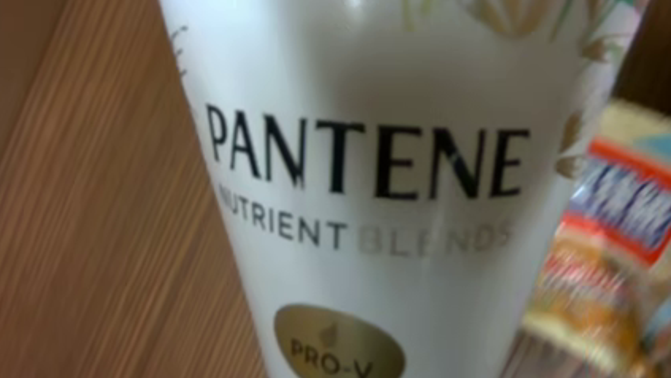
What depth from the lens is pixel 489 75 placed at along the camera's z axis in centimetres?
4.5

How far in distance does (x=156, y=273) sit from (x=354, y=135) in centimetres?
30.7

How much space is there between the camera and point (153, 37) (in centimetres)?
33.5

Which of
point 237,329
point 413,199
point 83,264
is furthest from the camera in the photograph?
point 83,264

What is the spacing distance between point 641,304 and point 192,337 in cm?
24.2

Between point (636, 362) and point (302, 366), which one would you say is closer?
point (302, 366)

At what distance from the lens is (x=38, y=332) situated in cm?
35.8

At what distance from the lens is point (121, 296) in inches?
13.23

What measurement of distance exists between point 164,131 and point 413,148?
1.004 ft

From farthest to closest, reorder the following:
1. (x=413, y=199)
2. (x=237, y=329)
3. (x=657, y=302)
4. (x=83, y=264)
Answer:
(x=83, y=264) > (x=237, y=329) > (x=657, y=302) > (x=413, y=199)

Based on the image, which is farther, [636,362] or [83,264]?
[83,264]

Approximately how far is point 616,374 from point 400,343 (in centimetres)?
23.0

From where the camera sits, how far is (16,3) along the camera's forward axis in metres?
0.34

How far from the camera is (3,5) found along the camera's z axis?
0.33m

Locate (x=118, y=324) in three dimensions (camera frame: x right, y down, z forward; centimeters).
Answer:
(-13.5, 8.4, 33.6)

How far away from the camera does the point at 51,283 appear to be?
35.6 cm

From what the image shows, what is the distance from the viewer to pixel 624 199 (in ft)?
0.68

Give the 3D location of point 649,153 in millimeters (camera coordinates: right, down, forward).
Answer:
(131, -15, 204)

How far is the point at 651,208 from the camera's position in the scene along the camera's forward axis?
0.664 feet

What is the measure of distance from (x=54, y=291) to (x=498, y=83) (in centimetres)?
37.6

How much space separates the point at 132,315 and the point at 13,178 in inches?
5.30

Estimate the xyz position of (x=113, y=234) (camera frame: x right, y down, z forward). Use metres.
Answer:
(-0.140, 0.028, 0.340)
